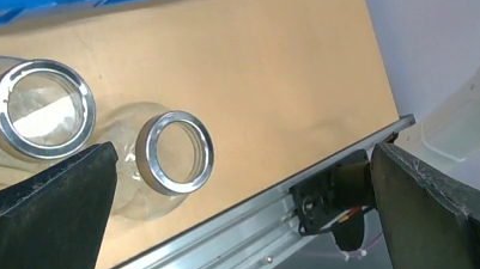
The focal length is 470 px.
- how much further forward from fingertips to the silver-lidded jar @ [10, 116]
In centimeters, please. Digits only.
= 10
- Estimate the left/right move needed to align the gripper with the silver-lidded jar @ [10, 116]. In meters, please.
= left by 0.15
